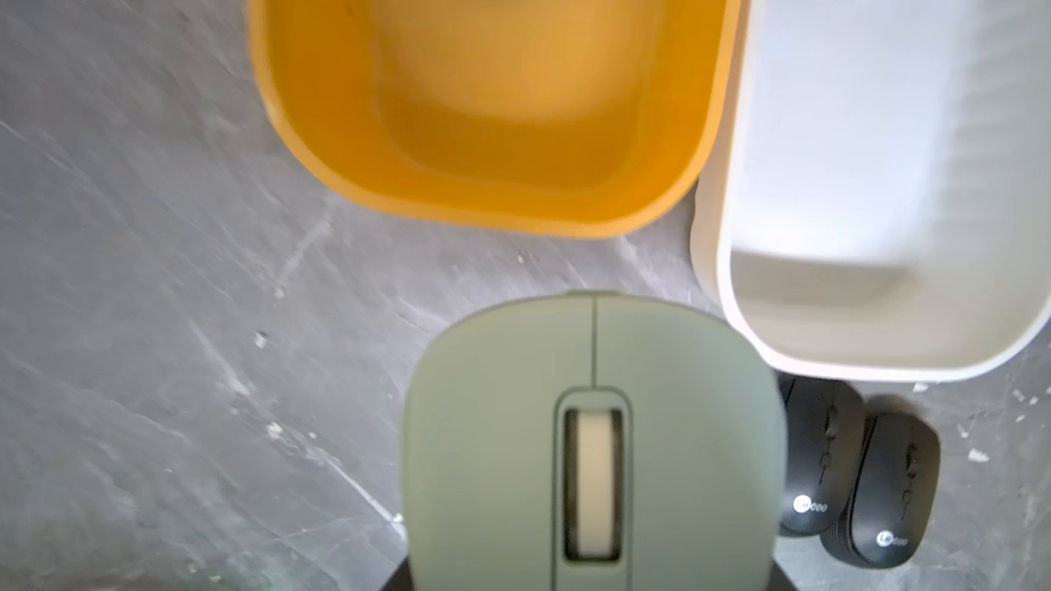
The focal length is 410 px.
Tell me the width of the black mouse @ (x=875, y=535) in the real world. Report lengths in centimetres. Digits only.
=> 5.0
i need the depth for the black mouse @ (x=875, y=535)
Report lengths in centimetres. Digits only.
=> 24.3
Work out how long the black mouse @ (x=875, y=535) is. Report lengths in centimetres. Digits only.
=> 9.0
